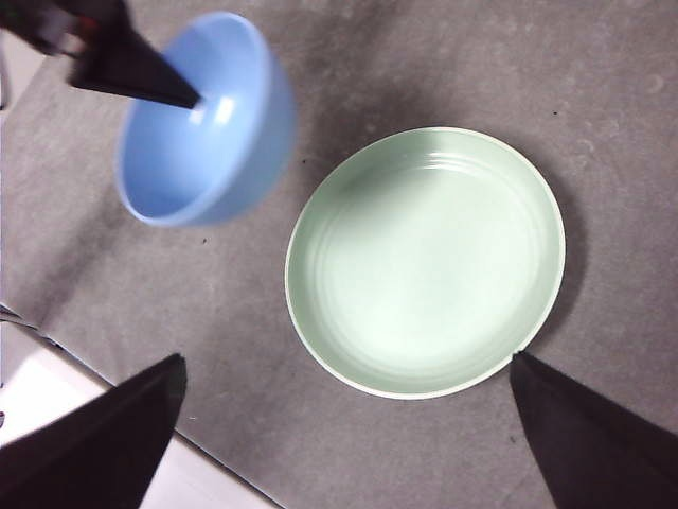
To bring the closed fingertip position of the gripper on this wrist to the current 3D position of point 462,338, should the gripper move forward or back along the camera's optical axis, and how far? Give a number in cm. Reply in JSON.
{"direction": "forward", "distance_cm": 19.4}

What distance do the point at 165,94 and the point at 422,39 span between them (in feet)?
0.763

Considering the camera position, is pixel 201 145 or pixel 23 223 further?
pixel 23 223

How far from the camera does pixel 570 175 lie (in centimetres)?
33.2

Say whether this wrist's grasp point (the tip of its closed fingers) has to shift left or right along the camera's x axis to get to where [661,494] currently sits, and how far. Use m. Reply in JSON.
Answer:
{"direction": "right", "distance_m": 0.046}

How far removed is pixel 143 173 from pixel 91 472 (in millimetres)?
281

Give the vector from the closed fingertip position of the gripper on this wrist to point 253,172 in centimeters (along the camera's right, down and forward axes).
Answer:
(-5.4, -7.6, 14.9)

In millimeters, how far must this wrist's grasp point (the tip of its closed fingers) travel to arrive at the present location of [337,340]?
226

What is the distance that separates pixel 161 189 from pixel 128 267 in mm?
185

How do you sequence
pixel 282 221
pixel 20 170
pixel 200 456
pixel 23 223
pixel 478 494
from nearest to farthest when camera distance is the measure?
1. pixel 478 494
2. pixel 200 456
3. pixel 282 221
4. pixel 23 223
5. pixel 20 170

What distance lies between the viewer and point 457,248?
34.1 cm

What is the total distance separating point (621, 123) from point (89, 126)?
0.587 m

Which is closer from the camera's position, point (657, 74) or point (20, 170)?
point (657, 74)

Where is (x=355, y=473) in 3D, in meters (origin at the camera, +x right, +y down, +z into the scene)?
(0.005, 0.146, 0.319)

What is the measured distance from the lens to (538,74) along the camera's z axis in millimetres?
370

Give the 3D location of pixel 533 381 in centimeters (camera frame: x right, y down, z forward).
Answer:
(4.1, 2.9, 10.7)

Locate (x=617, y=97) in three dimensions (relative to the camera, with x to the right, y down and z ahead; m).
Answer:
(0.189, -0.110, 0.337)

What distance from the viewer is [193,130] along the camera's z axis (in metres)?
0.351

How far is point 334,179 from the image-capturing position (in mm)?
379

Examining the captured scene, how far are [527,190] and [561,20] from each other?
0.159 metres

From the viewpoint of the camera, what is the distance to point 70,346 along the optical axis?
0.475 metres

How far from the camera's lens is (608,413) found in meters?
0.089

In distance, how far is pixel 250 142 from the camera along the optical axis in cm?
26.0

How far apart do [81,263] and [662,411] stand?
529mm

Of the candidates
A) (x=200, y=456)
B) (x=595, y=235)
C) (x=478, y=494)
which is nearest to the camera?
(x=478, y=494)

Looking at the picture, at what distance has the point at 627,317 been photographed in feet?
0.940

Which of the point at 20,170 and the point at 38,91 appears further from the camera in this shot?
the point at 38,91
